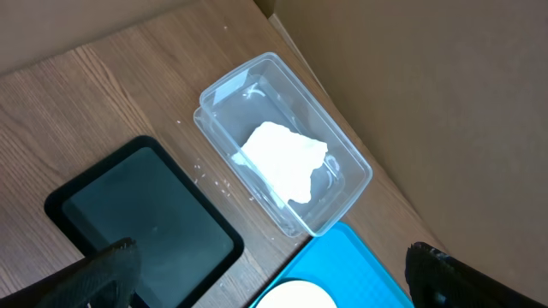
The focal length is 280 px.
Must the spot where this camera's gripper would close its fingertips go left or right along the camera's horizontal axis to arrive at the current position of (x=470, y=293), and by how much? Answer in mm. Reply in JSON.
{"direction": "right", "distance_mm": 47}

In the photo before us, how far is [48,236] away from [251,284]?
333 millimetres

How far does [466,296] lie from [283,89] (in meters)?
0.539

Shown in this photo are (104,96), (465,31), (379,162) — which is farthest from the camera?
(379,162)

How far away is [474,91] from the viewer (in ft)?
1.459

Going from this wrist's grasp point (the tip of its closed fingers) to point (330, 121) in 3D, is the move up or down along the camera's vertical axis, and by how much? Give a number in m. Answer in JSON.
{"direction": "up", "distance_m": 0.099}

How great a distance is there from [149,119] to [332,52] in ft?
1.357

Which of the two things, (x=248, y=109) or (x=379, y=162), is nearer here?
(x=248, y=109)

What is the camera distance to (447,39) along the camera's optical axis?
43.7 centimetres

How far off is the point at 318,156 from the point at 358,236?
0.664 feet

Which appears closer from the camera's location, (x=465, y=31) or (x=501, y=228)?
(x=465, y=31)

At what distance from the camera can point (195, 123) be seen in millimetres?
550

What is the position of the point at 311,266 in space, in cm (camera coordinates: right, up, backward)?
(7.0, -22.4, -55.5)

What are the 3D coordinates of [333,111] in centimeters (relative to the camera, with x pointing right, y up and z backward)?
(14.1, 10.6, -68.4)

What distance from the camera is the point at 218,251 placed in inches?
19.55

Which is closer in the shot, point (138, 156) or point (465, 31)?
point (465, 31)

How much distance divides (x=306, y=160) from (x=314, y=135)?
6.5 cm

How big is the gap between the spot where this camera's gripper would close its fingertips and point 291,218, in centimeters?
42.2

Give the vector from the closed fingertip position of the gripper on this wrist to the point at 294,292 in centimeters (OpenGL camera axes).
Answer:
(3.5, -22.5, -42.5)

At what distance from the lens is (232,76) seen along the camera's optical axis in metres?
0.500

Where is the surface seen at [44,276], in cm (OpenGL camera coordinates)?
(-34.0, -17.9, -40.3)

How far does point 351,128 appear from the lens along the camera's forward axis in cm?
69.2

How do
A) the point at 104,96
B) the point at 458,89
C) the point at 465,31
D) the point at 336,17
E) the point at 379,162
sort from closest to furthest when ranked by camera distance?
the point at 465,31 → the point at 458,89 → the point at 104,96 → the point at 336,17 → the point at 379,162

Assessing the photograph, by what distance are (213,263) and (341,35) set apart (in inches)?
20.36

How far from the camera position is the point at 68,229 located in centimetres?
42.6

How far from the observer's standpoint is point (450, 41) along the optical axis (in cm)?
43.5

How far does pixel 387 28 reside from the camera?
0.504 m
